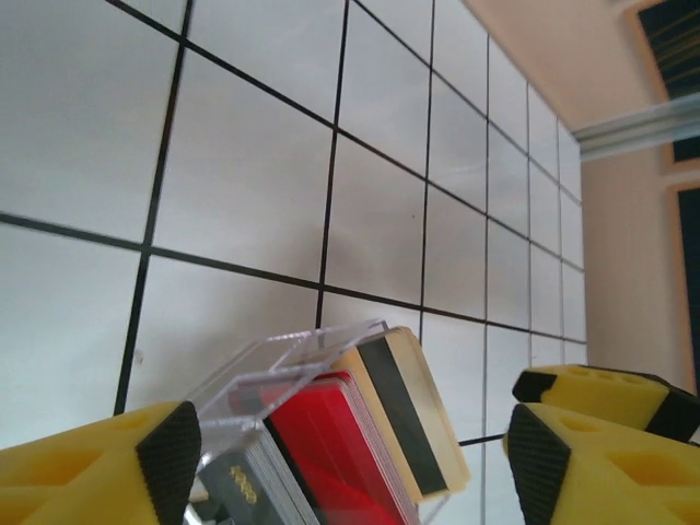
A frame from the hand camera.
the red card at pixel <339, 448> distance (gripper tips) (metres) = 0.089
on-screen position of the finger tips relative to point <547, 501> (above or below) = above
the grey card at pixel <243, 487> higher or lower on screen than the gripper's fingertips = lower
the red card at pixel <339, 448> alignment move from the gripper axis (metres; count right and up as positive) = (-0.005, -0.071)
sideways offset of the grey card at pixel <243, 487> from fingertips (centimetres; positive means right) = -3.7
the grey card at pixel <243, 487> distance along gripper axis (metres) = 0.029
